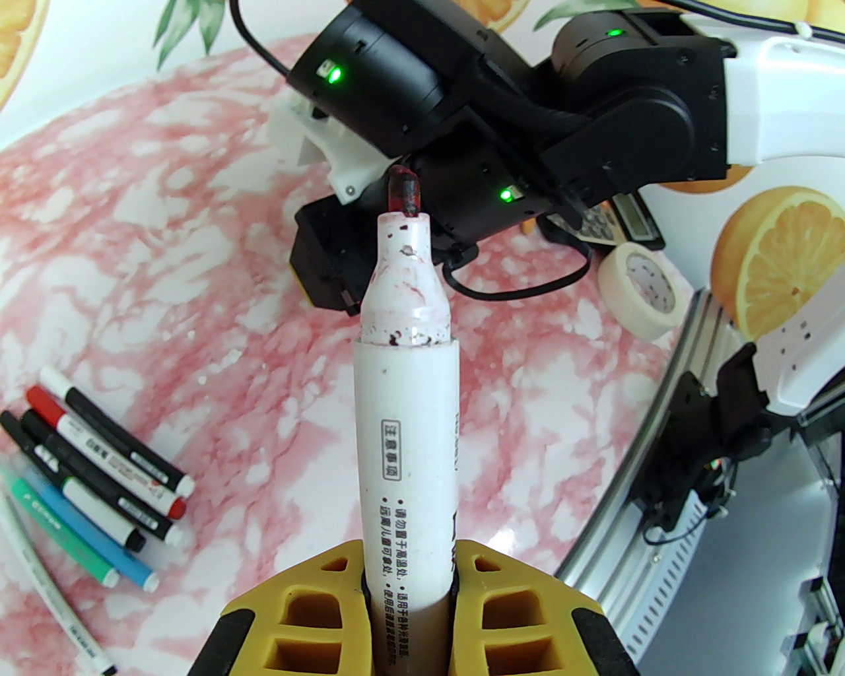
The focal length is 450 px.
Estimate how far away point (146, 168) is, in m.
0.351
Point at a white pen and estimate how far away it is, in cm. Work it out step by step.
Location: (406, 350)
Endpoints: (356, 420), (457, 420)
Size in the image = 457 - 356 = 101 px
Physical size: about 1.5 cm
Distance from the camera = focal length * physical size / size in the image = 450 * 1.5 / 101 = 6.7 cm
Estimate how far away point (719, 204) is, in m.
0.498
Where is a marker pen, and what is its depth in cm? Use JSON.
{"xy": [51, 379], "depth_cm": 22.8}
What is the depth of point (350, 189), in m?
0.234
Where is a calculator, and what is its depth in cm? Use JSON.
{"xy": [623, 219], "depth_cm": 51.1}
